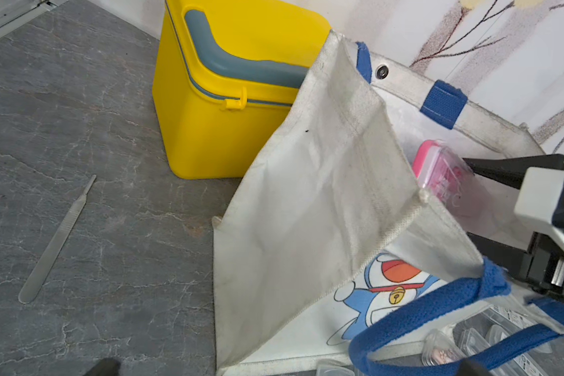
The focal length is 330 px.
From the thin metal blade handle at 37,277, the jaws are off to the right as seen in the photo.
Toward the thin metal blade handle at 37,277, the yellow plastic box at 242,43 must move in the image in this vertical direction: down.
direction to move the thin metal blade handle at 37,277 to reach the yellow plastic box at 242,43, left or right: right
